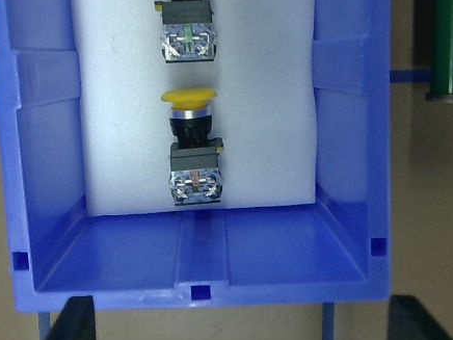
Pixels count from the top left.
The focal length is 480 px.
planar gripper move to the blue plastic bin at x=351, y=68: right by 0.06m, up by 0.08m
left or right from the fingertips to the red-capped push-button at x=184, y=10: left
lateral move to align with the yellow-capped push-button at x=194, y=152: left by 0.02m
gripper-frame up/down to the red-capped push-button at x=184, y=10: up by 0.12m
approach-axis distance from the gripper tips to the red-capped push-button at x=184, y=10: 0.16m
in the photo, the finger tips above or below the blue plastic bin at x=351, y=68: below
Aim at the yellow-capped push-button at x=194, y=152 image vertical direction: up
